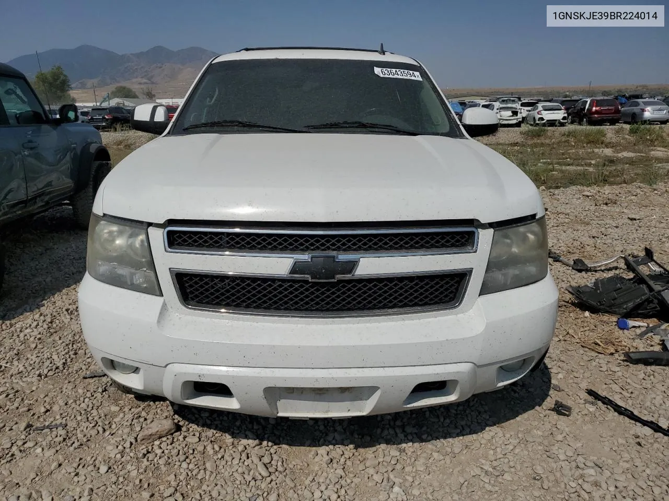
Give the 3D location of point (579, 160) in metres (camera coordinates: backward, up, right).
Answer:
(-13.50, 2.35, 6.40)

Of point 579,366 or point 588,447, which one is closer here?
point 588,447

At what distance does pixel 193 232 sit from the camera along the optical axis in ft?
6.47

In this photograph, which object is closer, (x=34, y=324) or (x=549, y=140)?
(x=34, y=324)

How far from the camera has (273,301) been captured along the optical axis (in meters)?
1.99

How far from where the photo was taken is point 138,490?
2.12 m

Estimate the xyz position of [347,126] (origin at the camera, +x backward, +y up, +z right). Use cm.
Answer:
(-299, 72, 8)

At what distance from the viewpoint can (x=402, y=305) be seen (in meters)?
2.04

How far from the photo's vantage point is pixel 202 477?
7.25ft

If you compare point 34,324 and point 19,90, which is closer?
point 34,324

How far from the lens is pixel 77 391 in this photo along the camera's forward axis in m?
2.82

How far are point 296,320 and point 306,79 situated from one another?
1.90 metres

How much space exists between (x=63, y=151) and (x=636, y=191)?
7.99 meters

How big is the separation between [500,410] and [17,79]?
525 cm

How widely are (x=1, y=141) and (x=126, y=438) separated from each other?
3163mm

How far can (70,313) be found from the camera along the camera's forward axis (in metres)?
3.85

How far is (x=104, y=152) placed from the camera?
637 centimetres

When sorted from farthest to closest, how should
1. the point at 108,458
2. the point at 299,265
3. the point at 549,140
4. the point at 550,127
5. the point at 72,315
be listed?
1. the point at 550,127
2. the point at 549,140
3. the point at 72,315
4. the point at 108,458
5. the point at 299,265

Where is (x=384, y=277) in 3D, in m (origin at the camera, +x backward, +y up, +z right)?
(-1.97, -0.10, 0.19)

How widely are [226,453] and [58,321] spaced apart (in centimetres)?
206

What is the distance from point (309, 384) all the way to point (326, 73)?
2187 millimetres

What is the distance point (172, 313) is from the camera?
6.59 feet

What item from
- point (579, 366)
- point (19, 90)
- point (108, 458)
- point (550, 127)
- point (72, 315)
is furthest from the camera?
point (550, 127)
